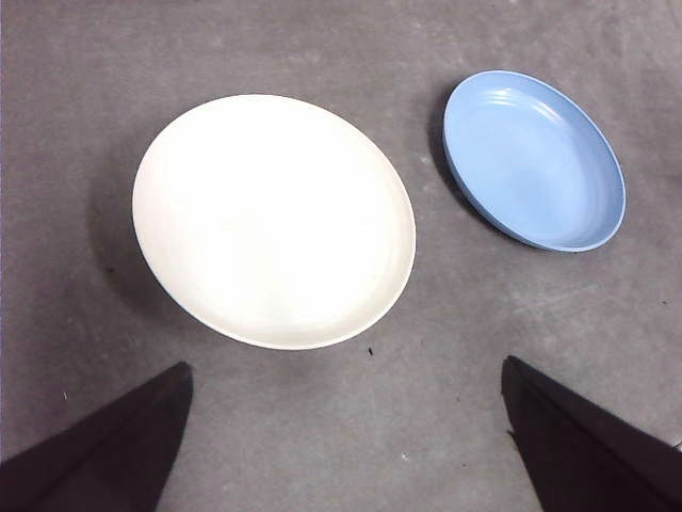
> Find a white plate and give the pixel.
(274,222)
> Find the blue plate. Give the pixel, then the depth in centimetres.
(533,159), 48.9 centimeters
